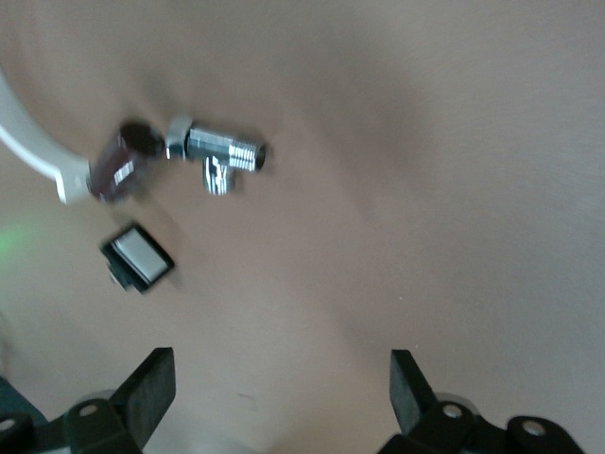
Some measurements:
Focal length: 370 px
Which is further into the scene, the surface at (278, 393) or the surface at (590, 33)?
surface at (278, 393)
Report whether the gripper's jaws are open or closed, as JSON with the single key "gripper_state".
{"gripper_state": "open"}
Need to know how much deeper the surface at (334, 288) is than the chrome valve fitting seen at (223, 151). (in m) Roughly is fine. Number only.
0.05
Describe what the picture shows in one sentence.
A black two-fingered gripper is over a plain pale surface on which lie a shiny T-shaped fitting, a dark reddish-brown piece next to a curved white part, and a small black object with a light grey face.
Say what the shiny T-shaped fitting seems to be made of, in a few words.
Shiny, chrome-like metal
